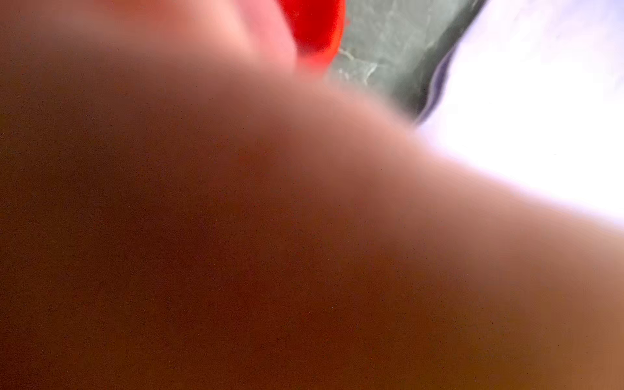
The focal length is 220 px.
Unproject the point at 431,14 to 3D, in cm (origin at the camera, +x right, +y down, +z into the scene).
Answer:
(3.5, -4.8, 6.5)

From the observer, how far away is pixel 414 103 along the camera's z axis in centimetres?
7.4

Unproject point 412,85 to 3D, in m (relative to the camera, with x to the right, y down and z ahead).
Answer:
(0.033, -0.031, 0.072)

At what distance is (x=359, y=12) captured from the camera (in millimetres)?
60

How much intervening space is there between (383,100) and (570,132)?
95mm

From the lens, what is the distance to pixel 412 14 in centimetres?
6.4

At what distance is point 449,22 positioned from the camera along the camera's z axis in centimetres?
6.7

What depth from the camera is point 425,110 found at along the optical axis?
0.248ft

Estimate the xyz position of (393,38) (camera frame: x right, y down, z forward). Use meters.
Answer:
(0.024, -0.041, 0.065)

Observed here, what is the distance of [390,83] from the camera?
0.228 feet

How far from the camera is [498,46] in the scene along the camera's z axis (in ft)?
0.24

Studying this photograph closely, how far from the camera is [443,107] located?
0.08 metres

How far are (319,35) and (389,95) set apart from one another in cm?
3.4

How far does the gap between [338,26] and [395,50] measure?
0.03 m

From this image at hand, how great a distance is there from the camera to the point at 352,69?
0.07 m
